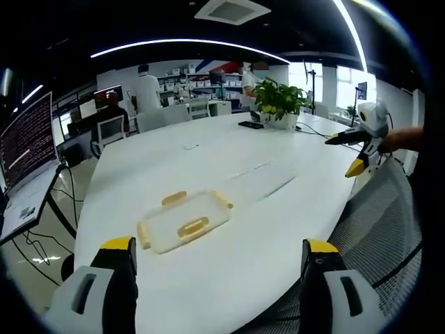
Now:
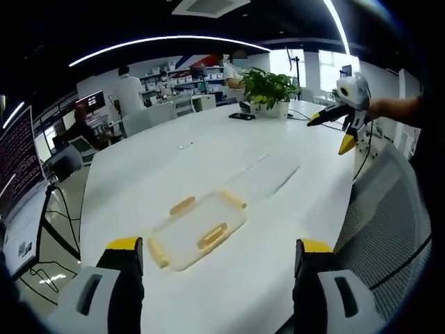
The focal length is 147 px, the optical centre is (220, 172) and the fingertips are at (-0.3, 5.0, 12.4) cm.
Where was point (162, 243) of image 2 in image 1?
[149, 228]
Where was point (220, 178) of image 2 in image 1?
[214, 179]
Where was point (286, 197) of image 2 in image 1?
[274, 203]
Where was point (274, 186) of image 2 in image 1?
[265, 192]
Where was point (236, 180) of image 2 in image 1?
[229, 182]
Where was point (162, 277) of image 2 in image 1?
[143, 257]
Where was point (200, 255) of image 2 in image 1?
[180, 243]
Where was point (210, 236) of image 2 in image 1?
[190, 227]
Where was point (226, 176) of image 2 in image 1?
[221, 178]
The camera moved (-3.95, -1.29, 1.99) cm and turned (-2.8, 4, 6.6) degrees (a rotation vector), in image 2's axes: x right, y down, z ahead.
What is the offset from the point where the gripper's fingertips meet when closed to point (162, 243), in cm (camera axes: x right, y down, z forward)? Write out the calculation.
Match in image 1: (149, 228)
Lens distortion: too large to triangulate
Depth: about 23.3 cm
Right of the camera: about -10.6 cm
Down from the camera: about 13.1 cm
From the fingertips = (right, down, depth) - fingertips = (-10.6, 13.1, 23.3) - (-0.3, 5.0, 12.4) = (-10.3, 8.1, 10.9) cm
Would closing now pinch that exact spot? no
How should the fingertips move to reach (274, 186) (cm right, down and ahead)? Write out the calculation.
Match in image 1: (265, 192)
Lens distortion: small
Without the rotation = (265, 192) rotated by (2.8, -4, -6.6) degrees = (255, 180)
Disparity in x = 255 - 274 = -19 px
Pixels from centre = 255 - 220 = 35 px
Depth = (focal length * move right - pixels from centre * move ahead) / disparity = (147 * (-3.95) - 35 * 1.99) / (-19) = (-580.65 - 69.65) / (-19) = -650.3 / (-19) = 34.2 cm
Right of the camera: about 13.3 cm
Down from the camera: about 3.5 cm
From the fingertips = (right, down, depth) - fingertips = (13.3, 3.5, 34.2) - (-0.3, 5.0, 12.4) = (13.6, -1.5, 21.8) cm
Would closing now pinch that exact spot? no
